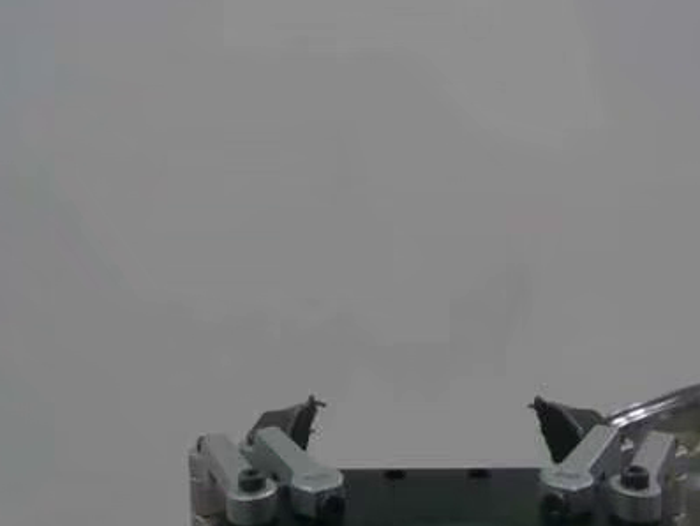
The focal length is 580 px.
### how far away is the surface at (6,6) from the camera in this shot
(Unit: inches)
27.6

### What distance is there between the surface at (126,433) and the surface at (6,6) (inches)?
19.9

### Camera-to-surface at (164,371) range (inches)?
26.2

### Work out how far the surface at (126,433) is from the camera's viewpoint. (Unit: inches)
25.8

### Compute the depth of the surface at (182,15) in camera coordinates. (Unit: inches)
27.9

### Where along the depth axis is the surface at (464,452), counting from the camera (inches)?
25.8

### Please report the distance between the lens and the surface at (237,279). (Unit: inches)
26.7

